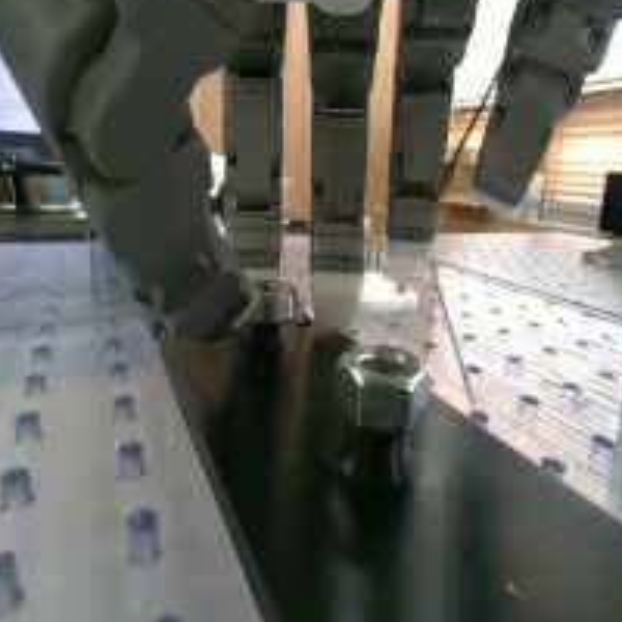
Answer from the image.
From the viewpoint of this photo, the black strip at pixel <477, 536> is 3.1 in away.
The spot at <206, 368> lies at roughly 5.5 in from the camera.
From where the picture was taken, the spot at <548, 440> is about 4.9 in away.
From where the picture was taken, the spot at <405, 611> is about 2.6 in away.
